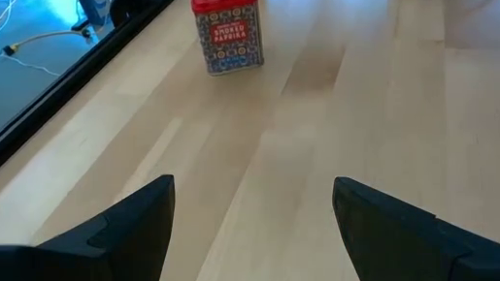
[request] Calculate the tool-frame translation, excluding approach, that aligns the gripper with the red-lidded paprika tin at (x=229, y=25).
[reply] 0.1 centimetres to the right / 5.2 centimetres up
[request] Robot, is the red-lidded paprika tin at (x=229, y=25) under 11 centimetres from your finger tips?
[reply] No
